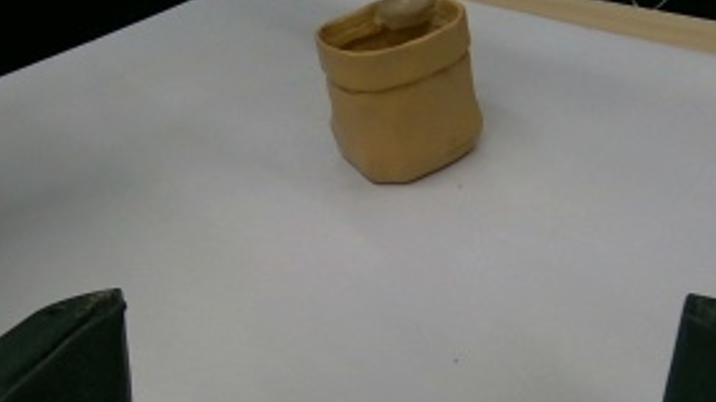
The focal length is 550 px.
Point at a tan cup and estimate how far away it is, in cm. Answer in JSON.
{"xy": [406, 120], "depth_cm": 27.7}
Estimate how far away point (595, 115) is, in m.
0.32
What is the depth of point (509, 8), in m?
0.44
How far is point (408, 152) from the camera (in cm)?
29.0
